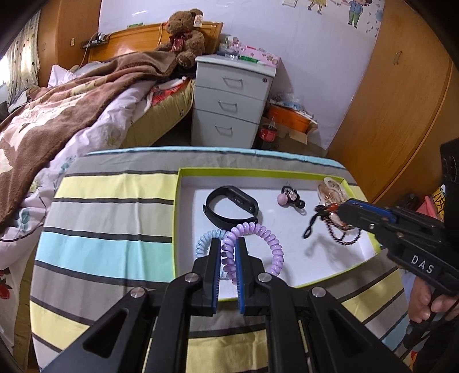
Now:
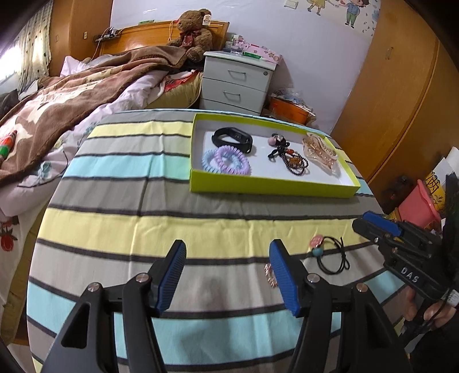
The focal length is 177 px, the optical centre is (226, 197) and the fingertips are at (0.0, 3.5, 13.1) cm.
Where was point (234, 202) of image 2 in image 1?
[235, 312]
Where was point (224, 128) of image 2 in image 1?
[220, 188]
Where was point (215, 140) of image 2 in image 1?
[208, 212]
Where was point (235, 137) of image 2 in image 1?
[235, 200]
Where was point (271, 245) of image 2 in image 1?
out of view
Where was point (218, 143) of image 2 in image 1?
[212, 217]
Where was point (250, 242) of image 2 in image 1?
[254, 355]
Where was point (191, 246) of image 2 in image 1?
[190, 365]
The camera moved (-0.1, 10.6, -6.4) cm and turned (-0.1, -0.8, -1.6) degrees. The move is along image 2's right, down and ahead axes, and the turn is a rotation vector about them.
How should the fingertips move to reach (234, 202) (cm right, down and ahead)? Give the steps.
Match in image 1: (235, 312)
Lens distortion: too large to triangulate
Estimated depth ≈ 21.0 cm
Right of the camera = (x - centre x) · depth / focal length = (234 - 226) · 21.0 / 177 = 0.9 cm
Down from the camera = (y - centre y) · depth / focal length = (202 - 197) · 21.0 / 177 = 0.6 cm
From the fingertips = (right, down, depth) - fingertips = (0.9, 0.6, 21.0) - (0.0, 3.5, 13.1) = (0.9, -2.9, 7.9) cm
Is that point where the fingertips would close? no
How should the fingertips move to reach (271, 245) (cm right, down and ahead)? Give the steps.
Match in image 1: out of view, so can't triangulate
Estimated depth ≈ 11.6 cm
Right of the camera ≈ 3.1 cm
Down from the camera ≈ 3.3 cm
From the fingertips = (right, down, depth) - fingertips = (3.1, 3.3, 11.6) - (0.0, 3.5, 13.1) = (3.1, -0.2, -1.5) cm
Is that point where the fingertips would close? maybe
